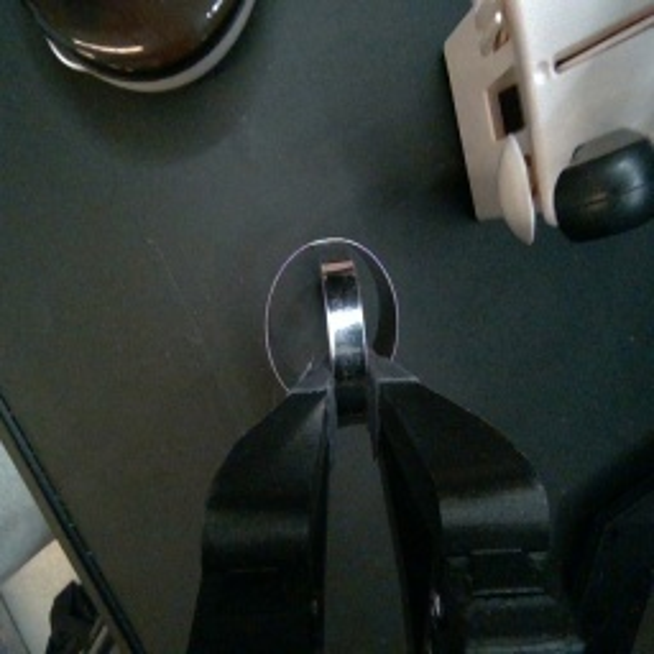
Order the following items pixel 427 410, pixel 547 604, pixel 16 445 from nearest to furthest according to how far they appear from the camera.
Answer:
pixel 547 604, pixel 427 410, pixel 16 445

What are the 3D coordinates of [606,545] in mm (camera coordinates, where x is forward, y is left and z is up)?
(240, -168, -100)

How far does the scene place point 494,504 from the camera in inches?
2.77

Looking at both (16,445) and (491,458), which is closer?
(491,458)

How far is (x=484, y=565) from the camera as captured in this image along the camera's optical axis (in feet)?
0.228

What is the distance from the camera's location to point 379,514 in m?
0.224

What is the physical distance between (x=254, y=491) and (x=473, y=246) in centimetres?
17.8

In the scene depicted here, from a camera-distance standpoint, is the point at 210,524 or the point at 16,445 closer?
the point at 210,524

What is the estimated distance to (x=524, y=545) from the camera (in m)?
0.070

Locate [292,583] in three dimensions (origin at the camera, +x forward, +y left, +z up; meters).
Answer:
(0.069, 0.006, -0.034)

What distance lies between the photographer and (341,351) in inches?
5.02

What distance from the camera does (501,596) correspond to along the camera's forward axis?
0.066 meters

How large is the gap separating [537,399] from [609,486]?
63mm

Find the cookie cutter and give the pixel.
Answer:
(335, 302)

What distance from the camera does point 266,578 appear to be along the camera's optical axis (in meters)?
0.070

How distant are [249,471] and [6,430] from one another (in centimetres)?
19.1

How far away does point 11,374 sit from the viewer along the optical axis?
20.2cm

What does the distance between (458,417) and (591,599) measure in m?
0.225
